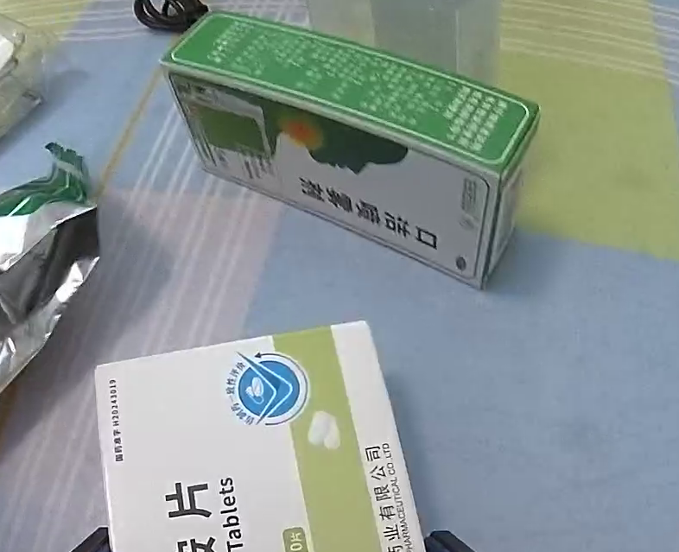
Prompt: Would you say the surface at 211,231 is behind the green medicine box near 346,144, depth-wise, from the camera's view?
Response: yep

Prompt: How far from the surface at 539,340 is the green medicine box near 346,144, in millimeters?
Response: 83 millimeters

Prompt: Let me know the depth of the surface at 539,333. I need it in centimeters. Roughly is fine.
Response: 20 centimeters

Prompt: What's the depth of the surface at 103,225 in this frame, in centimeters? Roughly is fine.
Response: 24 centimeters

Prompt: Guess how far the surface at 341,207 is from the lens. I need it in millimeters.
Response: 211 millimeters

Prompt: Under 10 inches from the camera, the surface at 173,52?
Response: yep

